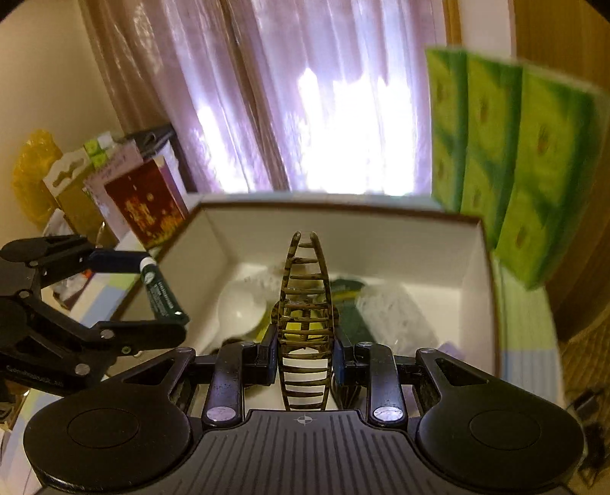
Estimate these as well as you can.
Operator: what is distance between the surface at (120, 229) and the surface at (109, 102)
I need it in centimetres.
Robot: 108.2 centimeters.
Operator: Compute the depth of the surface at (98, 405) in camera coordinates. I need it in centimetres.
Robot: 5.0 centimeters.
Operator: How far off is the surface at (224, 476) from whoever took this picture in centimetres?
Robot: 3.9 centimeters.
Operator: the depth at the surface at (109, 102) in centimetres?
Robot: 134.0 centimeters.
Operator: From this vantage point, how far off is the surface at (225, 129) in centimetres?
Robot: 133.6 centimeters.
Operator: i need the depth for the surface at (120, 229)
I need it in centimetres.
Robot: 106.7 centimeters.
